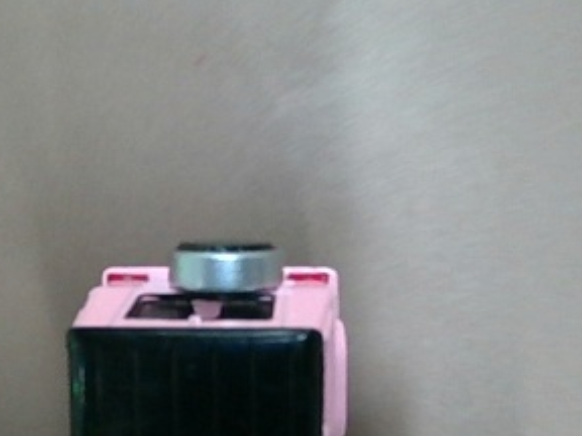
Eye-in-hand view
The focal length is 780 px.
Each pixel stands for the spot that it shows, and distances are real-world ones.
The vector from point x=477, y=168 to point x=7, y=180 has a length of 12.0 cm.
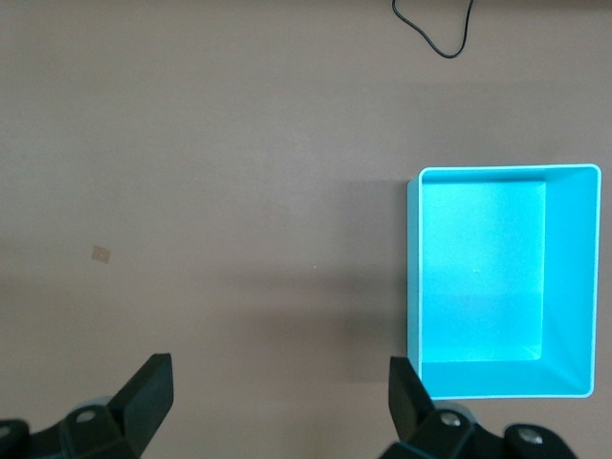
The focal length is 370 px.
The vector from point x=342, y=442 to point x=424, y=332 has a length of 23.4 cm.
